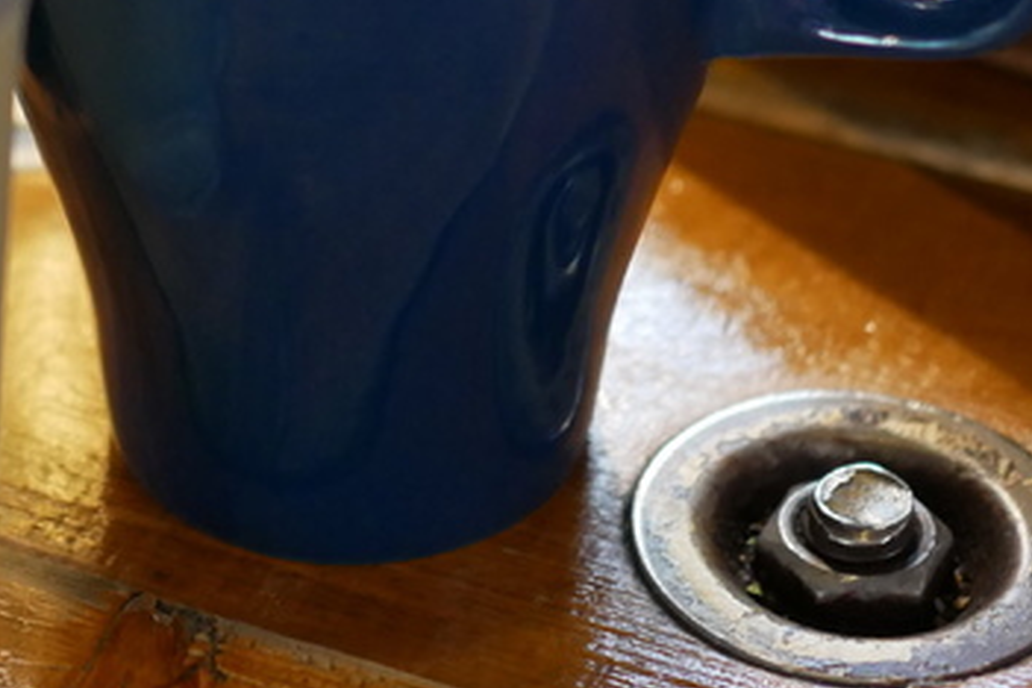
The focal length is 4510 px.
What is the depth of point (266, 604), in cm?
48.2
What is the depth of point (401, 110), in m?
0.449
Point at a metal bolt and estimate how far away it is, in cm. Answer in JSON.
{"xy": [854, 554], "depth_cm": 48.4}
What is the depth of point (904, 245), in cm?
53.5
